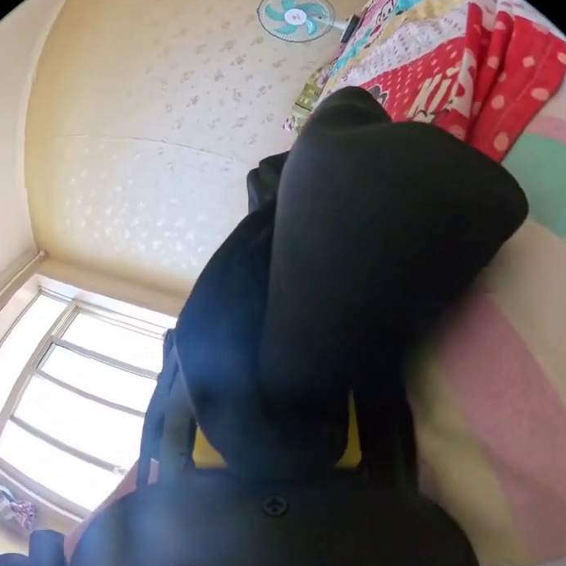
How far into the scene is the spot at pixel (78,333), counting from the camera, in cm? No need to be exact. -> 165 centimetres
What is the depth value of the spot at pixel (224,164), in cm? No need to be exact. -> 147 centimetres
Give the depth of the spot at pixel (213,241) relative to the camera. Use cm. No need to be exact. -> 183 centimetres
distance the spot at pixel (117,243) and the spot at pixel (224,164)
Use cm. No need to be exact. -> 125 centimetres
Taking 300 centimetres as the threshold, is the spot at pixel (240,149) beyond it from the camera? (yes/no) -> no
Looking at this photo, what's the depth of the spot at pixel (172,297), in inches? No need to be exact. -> 85 inches
